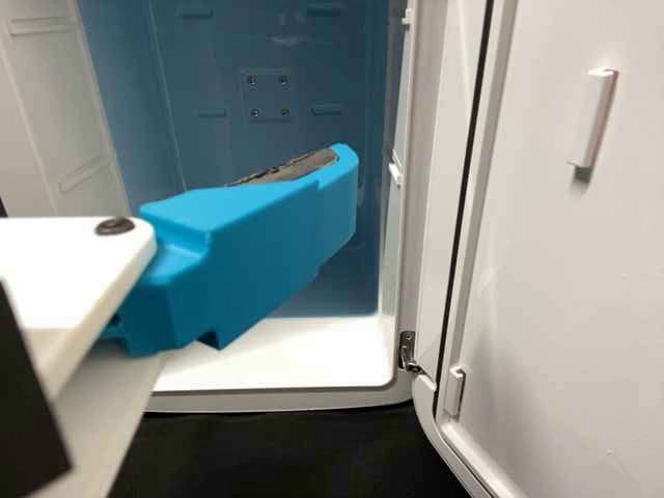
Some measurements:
Query: distance from camera to pixel (291, 122)?
Result: 45.1 cm
Query: Pixel (90, 67) nearer to the lens than pixel (482, 177)?
Result: No
Query: Which is further off, pixel (391, 169) or pixel (470, 174)?
Result: Pixel (391, 169)
Query: Distance, pixel (391, 169) to pixel (483, 308)?
Result: 11.0 cm
Query: How much distance separates the camera from pixel (411, 47)?
Result: 23.6 cm
Query: From this vantage point, how far off is pixel (483, 308)?
Result: 24.7 cm
